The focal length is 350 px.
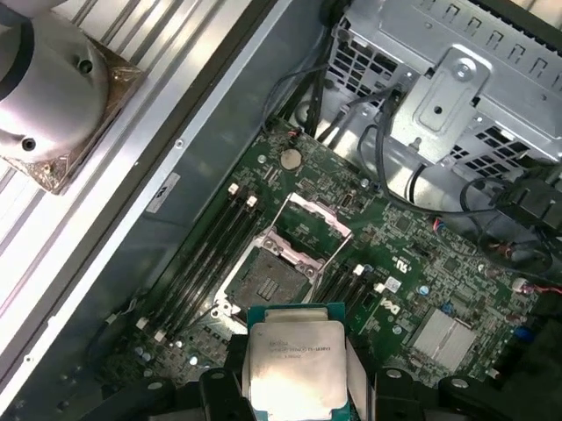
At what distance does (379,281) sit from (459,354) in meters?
0.094

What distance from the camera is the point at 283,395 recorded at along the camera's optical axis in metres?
0.152

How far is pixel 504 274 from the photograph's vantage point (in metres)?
0.323

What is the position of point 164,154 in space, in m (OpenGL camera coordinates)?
(-0.061, 0.032, -0.187)

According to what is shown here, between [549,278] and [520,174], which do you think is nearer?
[520,174]

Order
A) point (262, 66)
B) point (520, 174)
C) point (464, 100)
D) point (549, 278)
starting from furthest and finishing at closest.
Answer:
point (549, 278) > point (520, 174) > point (464, 100) > point (262, 66)

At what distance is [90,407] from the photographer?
0.258 metres

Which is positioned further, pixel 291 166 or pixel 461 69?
pixel 291 166

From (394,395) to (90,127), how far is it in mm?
365

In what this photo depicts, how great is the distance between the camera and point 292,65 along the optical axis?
31.1 centimetres

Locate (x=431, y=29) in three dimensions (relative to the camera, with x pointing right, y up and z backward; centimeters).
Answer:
(11.5, 13.9, -25.9)

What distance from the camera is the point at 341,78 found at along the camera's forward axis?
0.334 m

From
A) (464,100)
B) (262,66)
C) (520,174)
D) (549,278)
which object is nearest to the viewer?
(262,66)

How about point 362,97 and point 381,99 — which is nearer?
point 381,99

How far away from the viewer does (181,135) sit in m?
0.188

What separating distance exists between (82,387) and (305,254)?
0.676ft

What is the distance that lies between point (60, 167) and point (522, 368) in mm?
472

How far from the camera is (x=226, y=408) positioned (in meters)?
0.093

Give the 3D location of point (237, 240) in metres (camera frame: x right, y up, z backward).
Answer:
(-0.039, -0.025, -0.329)

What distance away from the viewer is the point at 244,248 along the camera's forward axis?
0.330m

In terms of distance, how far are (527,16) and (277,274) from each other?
0.284m

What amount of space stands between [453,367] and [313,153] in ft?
0.768

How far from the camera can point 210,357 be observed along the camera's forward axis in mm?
322
